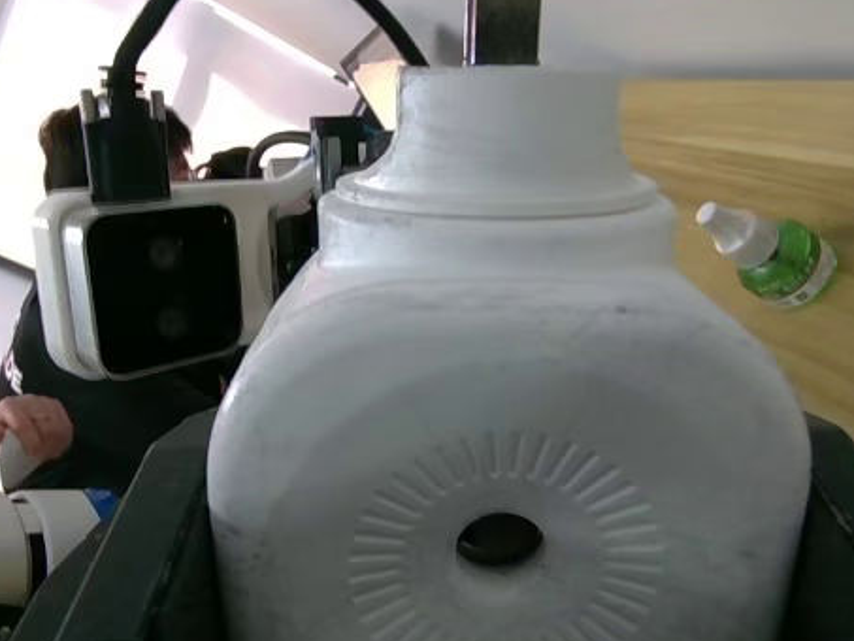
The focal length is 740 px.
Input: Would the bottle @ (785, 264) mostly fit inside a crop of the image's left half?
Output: No.
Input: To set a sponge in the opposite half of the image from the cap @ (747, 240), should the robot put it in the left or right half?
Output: Left.
